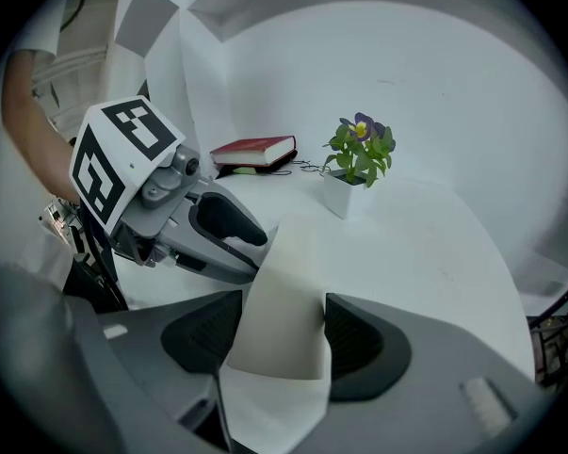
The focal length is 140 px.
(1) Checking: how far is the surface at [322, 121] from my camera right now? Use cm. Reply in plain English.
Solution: I'd estimate 37.5cm.
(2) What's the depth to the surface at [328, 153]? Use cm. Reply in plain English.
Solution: I'd estimate 43.1cm.
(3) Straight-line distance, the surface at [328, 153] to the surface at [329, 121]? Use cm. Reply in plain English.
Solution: roughly 10.0cm
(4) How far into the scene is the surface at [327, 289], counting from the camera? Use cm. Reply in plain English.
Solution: Maybe 13.8cm.
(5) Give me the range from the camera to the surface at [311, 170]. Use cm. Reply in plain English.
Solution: 42.4cm, roughly.
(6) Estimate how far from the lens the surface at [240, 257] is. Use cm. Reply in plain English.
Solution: Roughly 12.5cm from the viewpoint.
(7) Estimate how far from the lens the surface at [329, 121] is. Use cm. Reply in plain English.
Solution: I'd say 36.8cm.
